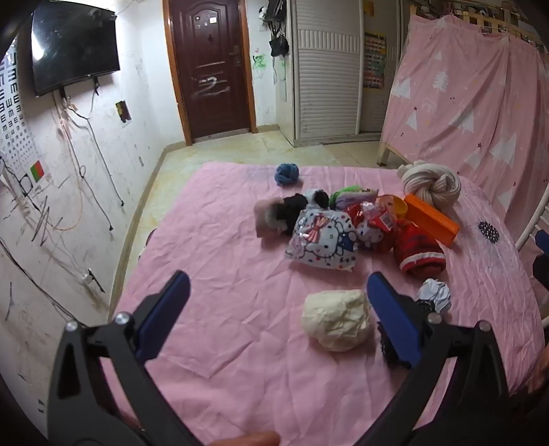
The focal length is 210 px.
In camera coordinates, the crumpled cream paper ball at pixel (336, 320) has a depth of 0.137 m.
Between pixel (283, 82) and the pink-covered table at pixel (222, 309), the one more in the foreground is the pink-covered table at pixel (222, 309).
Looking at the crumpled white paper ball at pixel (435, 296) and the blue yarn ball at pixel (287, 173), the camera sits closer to the crumpled white paper ball.
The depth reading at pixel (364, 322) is 0.136 m.
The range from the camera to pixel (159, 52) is 1.453 m.
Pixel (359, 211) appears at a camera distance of 0.210 m.
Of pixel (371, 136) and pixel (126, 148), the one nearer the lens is pixel (126, 148).
